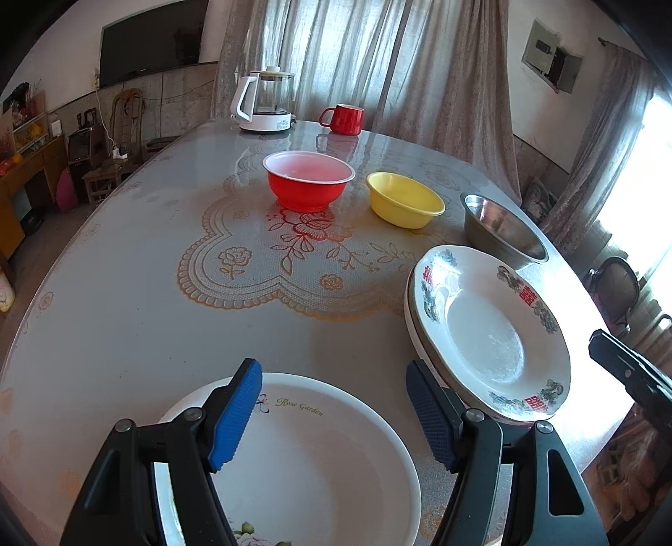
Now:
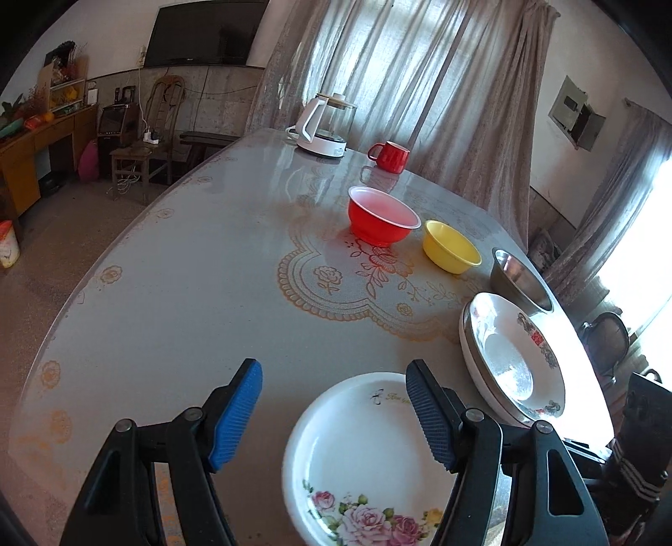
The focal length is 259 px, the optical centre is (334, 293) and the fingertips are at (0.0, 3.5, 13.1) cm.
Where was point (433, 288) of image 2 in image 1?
[379, 249]
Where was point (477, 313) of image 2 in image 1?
[430, 272]
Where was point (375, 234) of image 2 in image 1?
[298, 200]
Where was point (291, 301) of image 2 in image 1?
[186, 294]
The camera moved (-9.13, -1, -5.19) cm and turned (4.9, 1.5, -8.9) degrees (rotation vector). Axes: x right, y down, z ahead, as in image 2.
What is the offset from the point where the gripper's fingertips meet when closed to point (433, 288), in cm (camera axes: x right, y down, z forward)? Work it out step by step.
Match in image 1: (379, 249)
Lens distortion: too large to triangulate
Depth ≈ 34.7 cm
Right of the camera ≈ 14.1 cm
Down from the camera ≈ -0.7 cm
Offset = (right, down, depth) - fingertips = (14.1, -0.7, 34.7) - (0.0, 3.5, 13.1) = (14.1, -4.2, 21.6) cm
Between the fingers? no
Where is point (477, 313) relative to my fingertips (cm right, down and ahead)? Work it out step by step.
Match in image 1: (430, 272)
Lens distortion: too large to triangulate
Depth ≈ 27.8 cm
Right of the camera ≈ 17.4 cm
Down from the camera ≈ 2.4 cm
Offset = (right, down, depth) - fingertips = (17.4, 2.4, 27.8) - (0.0, 3.5, 13.1) = (17.4, -1.1, 14.7) cm
Between the fingers? no
